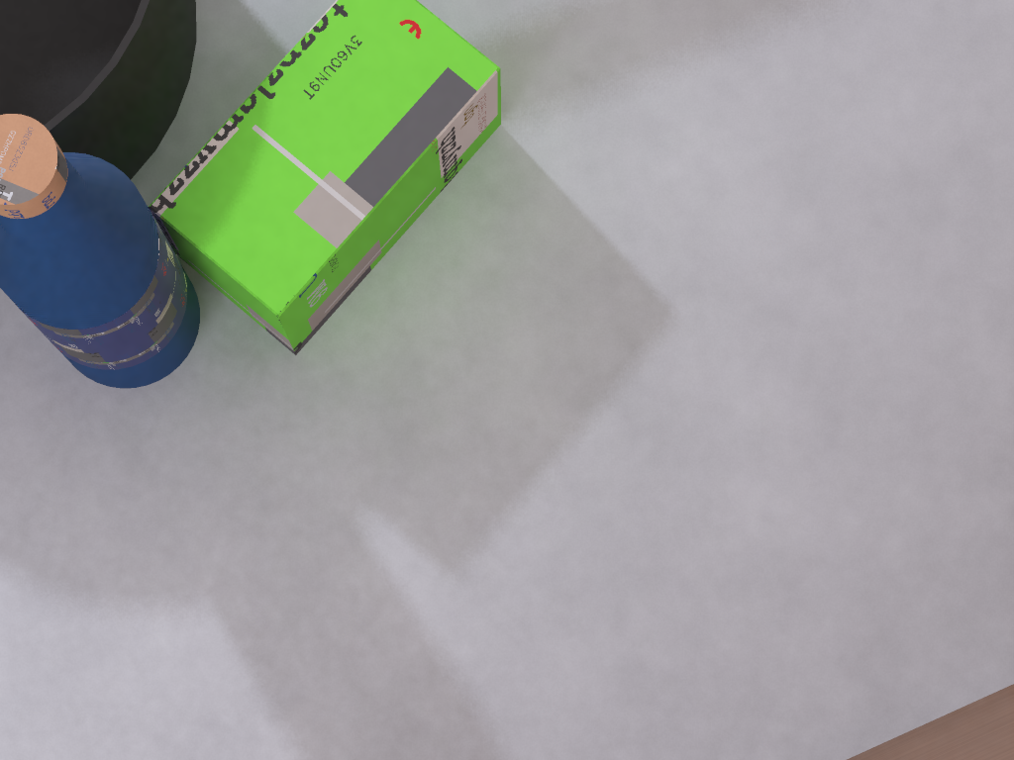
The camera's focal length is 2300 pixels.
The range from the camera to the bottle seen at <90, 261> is 79.1 cm.
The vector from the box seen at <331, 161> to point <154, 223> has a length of 8.3 cm.
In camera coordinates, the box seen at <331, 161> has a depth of 88.9 cm.
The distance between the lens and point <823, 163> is 96.6 cm.
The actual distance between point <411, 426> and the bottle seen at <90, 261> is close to 19.5 cm.
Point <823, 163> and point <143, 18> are 29.3 cm apart.
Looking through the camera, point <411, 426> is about 94.5 cm away.
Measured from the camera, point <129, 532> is 93.6 cm away.
